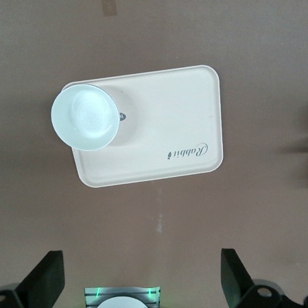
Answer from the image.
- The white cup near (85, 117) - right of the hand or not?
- no
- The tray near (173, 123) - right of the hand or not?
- yes
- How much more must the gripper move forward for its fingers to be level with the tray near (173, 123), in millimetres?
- 385 mm
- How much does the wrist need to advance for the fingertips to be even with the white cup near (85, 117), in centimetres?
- 35.4 cm
